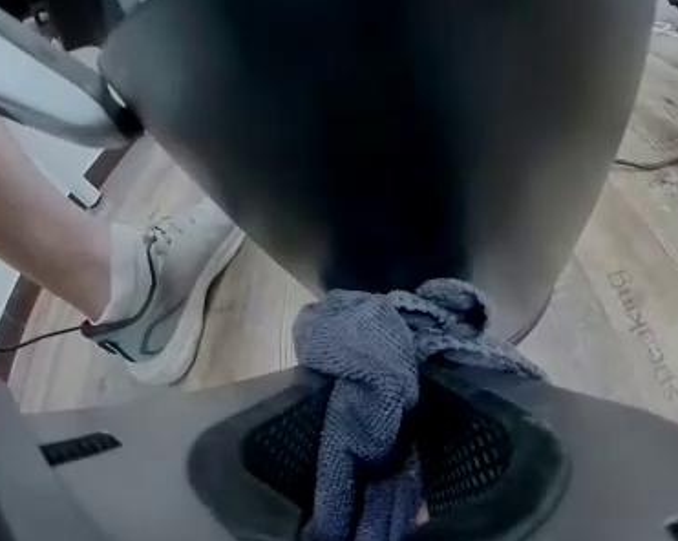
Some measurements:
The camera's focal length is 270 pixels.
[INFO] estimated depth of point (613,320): 16.4 cm
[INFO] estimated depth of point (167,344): 28.9 cm
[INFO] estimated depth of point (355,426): 9.2 cm
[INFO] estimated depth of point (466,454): 7.5 cm
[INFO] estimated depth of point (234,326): 32.4 cm
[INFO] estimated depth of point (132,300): 25.2 cm
